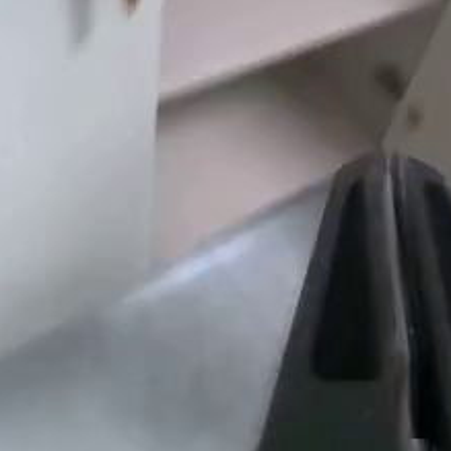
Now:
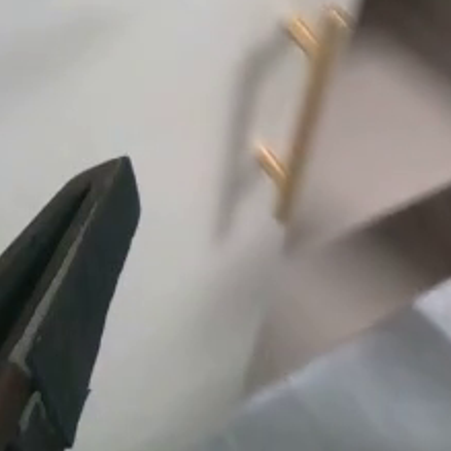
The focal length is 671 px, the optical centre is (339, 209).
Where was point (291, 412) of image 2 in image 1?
[210, 278]
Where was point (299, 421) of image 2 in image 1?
[218, 286]
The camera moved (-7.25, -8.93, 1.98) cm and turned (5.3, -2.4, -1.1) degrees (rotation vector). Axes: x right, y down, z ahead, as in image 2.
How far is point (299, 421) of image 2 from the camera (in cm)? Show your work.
Match in image 1: (218, 286)
Lens distortion: small
With the camera's turn undone = (218, 286) rotated by (-5.3, 2.4, 1.1) degrees = (243, 347)
Shift in y = 347 - 421 = -74 px
Pixels from centre = 347 - 209 = 138 px
Depth = (focal length * move down - pixels from centre * move ahead) / shift = (671 * (-8.93) - 138 * 1.98) / (-74) = (-5992.03 - 273.24) / (-74) = -6265.27 / (-74) = 84.7 cm
